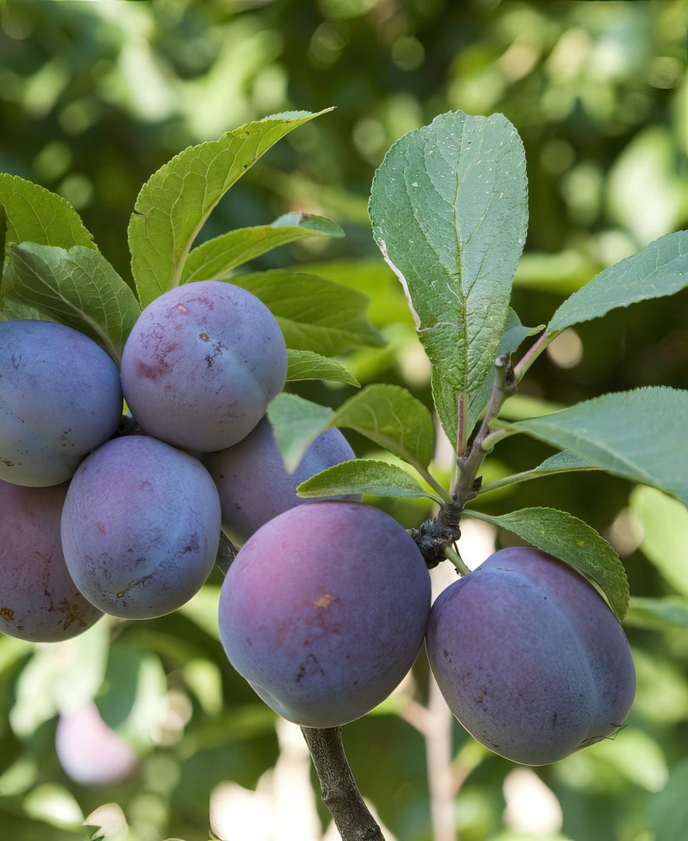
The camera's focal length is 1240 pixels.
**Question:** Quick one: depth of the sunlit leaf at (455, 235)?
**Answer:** 28.6 cm

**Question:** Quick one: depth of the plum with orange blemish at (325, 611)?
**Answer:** 26.3 cm

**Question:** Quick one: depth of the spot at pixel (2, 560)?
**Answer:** 29.2 cm

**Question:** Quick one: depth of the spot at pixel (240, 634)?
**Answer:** 27.0 cm

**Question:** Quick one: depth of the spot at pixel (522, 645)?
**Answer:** 26.8 cm

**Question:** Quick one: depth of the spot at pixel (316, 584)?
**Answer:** 26.4 cm

